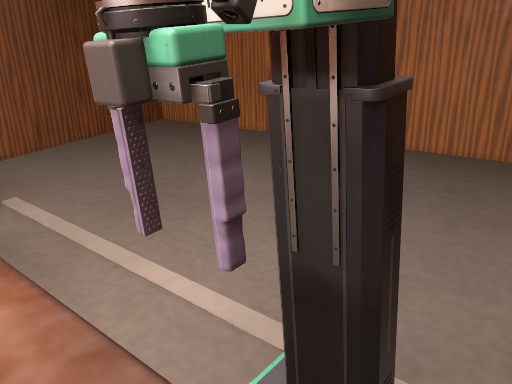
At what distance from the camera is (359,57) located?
52.4 centimetres

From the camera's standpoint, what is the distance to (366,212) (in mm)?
588

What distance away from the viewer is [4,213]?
8.745ft

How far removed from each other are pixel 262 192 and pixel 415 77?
4.483 ft

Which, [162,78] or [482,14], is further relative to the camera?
[482,14]

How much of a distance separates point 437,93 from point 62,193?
2.59 meters

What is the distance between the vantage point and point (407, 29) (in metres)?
2.95

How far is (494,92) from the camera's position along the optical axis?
2.73m

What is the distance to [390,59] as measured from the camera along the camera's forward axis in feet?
1.81

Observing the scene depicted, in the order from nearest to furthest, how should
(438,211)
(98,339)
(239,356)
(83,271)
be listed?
(98,339)
(239,356)
(83,271)
(438,211)

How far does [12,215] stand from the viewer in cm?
262.4

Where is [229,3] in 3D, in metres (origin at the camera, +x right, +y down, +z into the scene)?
(-0.018, -0.131, 0.305)

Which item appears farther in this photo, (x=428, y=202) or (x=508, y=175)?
(x=508, y=175)

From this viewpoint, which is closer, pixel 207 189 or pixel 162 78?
pixel 162 78

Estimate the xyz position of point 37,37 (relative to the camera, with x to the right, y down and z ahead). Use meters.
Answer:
(-1.936, -1.369, 3.906)

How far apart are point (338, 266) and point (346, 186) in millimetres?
129

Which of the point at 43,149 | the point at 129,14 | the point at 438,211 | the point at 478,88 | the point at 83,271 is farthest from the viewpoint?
the point at 43,149

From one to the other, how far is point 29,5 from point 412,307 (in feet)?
12.93

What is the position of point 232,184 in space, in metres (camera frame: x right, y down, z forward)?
(-0.014, -0.004, 0.263)

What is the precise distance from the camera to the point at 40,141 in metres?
4.09

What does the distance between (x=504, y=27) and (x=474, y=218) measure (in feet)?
4.13

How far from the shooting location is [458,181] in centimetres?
256.6

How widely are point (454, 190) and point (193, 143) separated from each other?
88.08 inches
